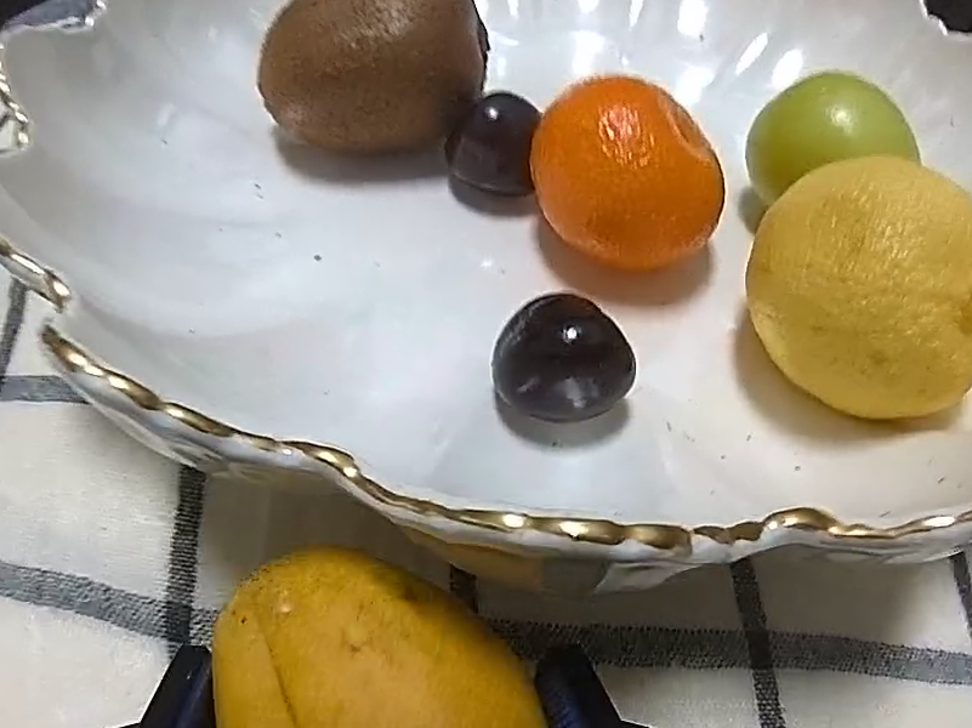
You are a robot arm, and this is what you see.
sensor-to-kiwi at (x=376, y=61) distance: 0.166 m.
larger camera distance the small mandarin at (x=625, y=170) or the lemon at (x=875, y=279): The small mandarin.
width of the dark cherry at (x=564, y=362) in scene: 0.025 m.
